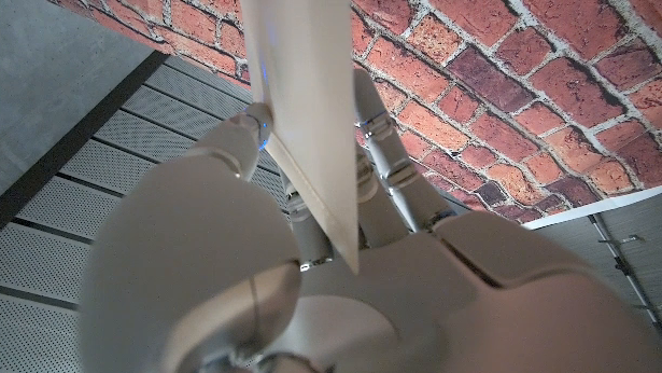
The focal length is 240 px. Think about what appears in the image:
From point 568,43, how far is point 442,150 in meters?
0.28

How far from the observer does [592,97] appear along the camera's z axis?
1.575ft

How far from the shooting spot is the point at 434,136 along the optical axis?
0.62 meters

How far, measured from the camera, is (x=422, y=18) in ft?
1.45

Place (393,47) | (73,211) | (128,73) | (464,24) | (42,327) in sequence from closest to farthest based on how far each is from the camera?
1. (464,24)
2. (393,47)
3. (42,327)
4. (73,211)
5. (128,73)

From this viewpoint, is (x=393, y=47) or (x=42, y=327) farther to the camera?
(x=42, y=327)

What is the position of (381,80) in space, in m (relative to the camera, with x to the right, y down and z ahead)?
(0.110, -0.214, 0.537)

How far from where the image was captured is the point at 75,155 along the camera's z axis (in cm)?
100.4

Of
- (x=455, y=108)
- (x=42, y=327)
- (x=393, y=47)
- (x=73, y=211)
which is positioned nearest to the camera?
(x=393, y=47)

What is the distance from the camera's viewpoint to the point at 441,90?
20.84 inches

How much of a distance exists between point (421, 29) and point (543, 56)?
220mm

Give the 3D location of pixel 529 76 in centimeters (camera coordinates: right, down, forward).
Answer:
(37.8, -19.4, 47.6)

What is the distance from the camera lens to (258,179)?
1.30 metres

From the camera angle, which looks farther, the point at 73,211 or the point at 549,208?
the point at 73,211

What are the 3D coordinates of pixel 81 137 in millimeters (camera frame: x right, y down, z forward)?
(-1124, -202, 1043)

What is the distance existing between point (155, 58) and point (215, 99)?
0.40m

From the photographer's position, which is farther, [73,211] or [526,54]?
[73,211]

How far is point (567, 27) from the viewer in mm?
410

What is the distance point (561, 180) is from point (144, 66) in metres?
1.91

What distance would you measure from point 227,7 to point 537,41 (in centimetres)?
57.0

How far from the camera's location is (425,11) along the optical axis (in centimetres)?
43.2

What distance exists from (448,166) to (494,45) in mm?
301

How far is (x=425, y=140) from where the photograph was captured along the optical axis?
2.090 feet
